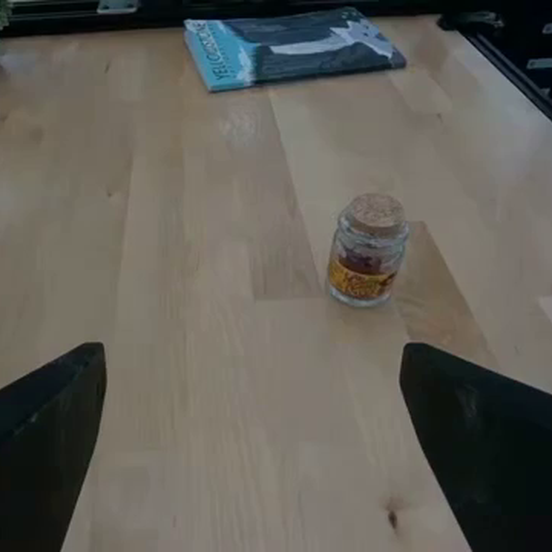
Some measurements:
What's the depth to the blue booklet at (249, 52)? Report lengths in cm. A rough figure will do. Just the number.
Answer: 54
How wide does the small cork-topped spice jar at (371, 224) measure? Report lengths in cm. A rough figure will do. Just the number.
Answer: 4
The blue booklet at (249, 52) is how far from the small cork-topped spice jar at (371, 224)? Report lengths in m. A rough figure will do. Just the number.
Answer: 0.35
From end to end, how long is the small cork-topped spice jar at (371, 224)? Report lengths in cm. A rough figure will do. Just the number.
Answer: 7
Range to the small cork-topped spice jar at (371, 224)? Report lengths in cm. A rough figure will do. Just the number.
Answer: 26
